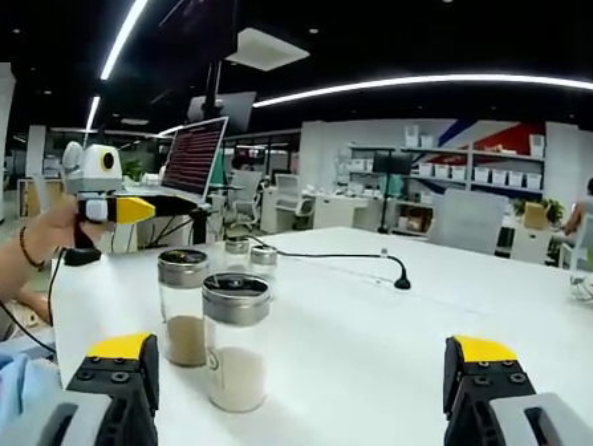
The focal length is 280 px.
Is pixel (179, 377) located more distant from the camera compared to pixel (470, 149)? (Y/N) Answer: N
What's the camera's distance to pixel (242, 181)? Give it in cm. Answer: 306.1 centimeters
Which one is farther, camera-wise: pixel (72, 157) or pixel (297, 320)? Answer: pixel (297, 320)
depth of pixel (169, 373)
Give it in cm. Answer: 25.0 centimeters
